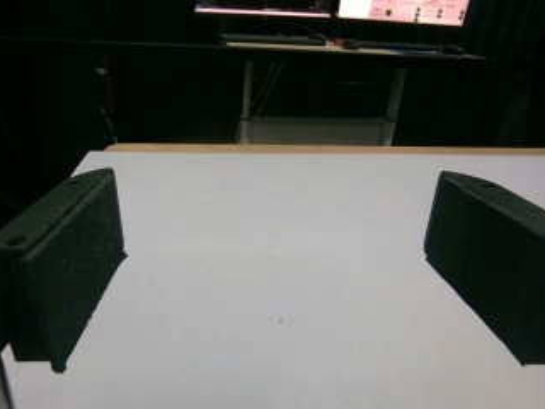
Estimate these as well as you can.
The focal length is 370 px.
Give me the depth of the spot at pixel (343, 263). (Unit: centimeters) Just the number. 29.2
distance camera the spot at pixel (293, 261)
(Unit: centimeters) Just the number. 28.6
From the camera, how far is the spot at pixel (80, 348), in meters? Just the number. 0.191
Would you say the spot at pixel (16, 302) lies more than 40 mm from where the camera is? Yes.
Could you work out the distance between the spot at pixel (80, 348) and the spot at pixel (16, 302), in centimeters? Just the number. 15.1
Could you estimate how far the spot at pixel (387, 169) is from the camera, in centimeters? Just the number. 52.0
